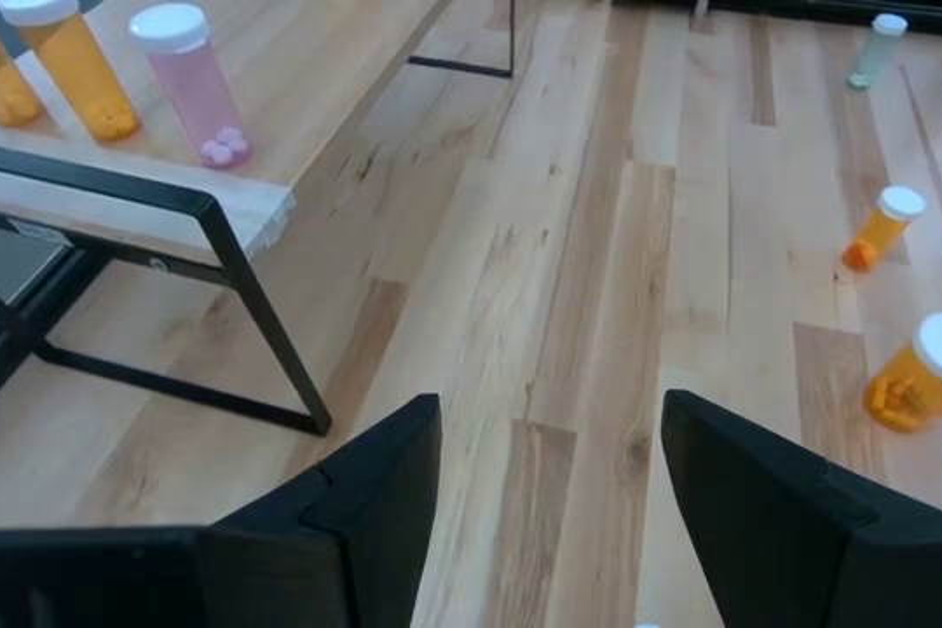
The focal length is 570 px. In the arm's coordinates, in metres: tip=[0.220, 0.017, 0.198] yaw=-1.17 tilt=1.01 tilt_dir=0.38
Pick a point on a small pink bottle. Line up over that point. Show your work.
Small pink bottle: pixel (170, 28)
Where the gripper would land: (509, 624)
Offset right in the image ≈ -0.131 m
Offset up in the image ≈ 0.159 m
Image right, in the arm's axes = (cos(yaw), sin(yaw)) = (cos(-1.17), sin(-1.17)) = (0.390, -0.921)
Image up, in the arm's axes = (-sin(yaw), cos(yaw)) = (0.921, 0.390)
Move = offset right × image right + offset up × image up = -0.131 × (0.390, -0.921) + 0.159 × (0.921, 0.390) = (0.095, 0.183) m
Goal = tip + move = (0.220, 0.017) + (0.095, 0.183) = (0.315, 0.200) m
Length of the move = √(0.095² + 0.183²) = 0.206 m
Lined up to begin with (within 0.02 m)? 0.206 ≥ 0.02, so no
